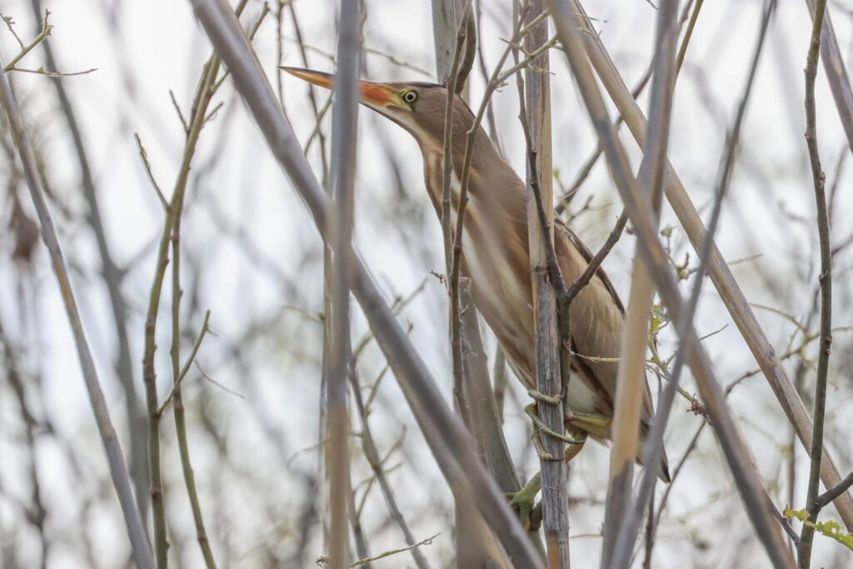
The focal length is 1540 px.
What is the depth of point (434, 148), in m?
0.758
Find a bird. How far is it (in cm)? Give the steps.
Location: (510, 254)
Edge pixels: (394, 83), (667, 479)
Size in the image = √((667 − 394)² + (479 − 83)²) = 481 px
True size ≈ 23.0 cm
Depth = focal length × true size ÷ size in the image = 1540 × 23.0 ÷ 481 = 73.6 cm
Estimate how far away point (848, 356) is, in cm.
92.4
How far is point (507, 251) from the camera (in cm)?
72.4
